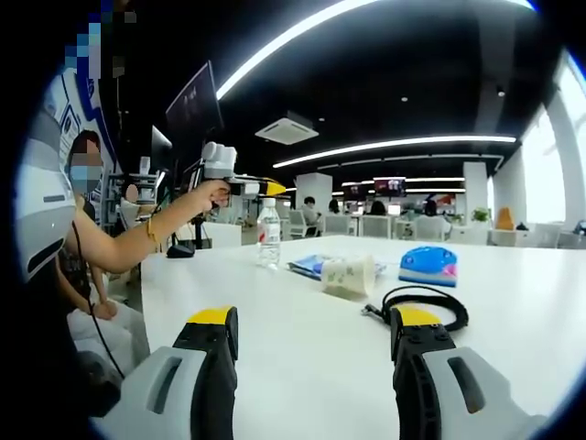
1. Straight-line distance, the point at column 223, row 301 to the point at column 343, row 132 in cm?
About 453 cm.
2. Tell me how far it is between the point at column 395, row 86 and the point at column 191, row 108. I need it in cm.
About 297 cm.
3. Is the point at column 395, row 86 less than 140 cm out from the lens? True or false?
False.
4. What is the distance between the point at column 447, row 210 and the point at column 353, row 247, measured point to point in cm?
About 519 cm.
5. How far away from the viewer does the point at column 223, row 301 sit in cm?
About 27 cm.
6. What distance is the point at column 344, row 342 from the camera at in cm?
About 18 cm.
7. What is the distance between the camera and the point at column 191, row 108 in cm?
About 73 cm.
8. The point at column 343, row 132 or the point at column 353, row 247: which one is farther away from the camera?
The point at column 343, row 132.
